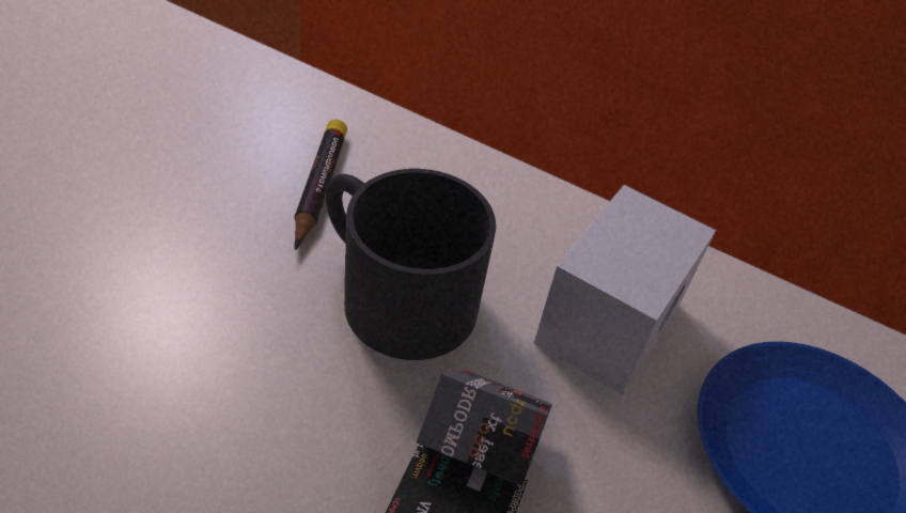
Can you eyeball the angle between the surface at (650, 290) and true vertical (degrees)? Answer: 90
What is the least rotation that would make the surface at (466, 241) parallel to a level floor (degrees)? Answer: 90
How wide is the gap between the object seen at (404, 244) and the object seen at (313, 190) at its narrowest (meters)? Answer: 0.020
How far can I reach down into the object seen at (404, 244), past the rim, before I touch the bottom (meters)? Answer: 0.069
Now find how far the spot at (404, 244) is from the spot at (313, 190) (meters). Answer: 0.072
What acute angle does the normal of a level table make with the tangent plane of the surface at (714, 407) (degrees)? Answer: 59
